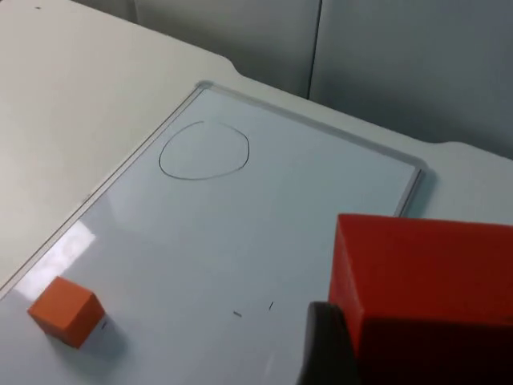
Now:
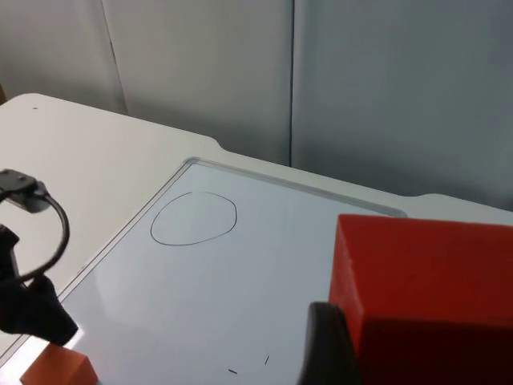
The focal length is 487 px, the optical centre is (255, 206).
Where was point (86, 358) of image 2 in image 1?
[92, 294]
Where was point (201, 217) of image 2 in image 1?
[212, 151]
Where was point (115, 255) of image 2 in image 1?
[121, 185]
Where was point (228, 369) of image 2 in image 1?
[233, 311]
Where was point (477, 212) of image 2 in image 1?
[500, 168]
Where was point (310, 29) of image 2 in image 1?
out of view
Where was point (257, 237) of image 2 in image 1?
[269, 178]
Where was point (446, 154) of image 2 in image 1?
[479, 102]
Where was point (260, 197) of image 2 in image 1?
[275, 133]
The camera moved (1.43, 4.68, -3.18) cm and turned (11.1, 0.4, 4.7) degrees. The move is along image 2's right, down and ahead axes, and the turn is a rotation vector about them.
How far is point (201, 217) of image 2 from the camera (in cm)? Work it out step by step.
Match in image 1: (212, 151)
Lens distortion: small
Without the rotation = (212, 151) rotated by (-11.1, -0.4, -4.7) degrees = (208, 249)
Shift in y = 249 - 217 = 32 px
Pixels from centre = 249 - 206 = 43 px
Depth = (focal length · move down - pixels from centre · move ahead) / shift = (487 · 4.68 - 43 · (-3.18)) / 32 = (2279.16 - (-136.74)) / 32 = 2415.9 / 32 = 75.5 cm
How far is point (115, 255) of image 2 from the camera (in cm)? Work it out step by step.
Match in image 1: (121, 185)
Lens distortion: small
Without the rotation = (121, 185) rotated by (-11.1, -0.4, -4.7) degrees = (118, 291)
Shift in y = 291 - 255 = 36 px
Pixels from centre = 291 - 206 = 85 px
Depth = (focal length · move down - pixels from centre · move ahead) / shift = (487 · 4.68 - 85 · (-3.18)) / 36 = (2279.16 - (-270.3)) / 36 = 2549.46 / 36 = 70.8 cm
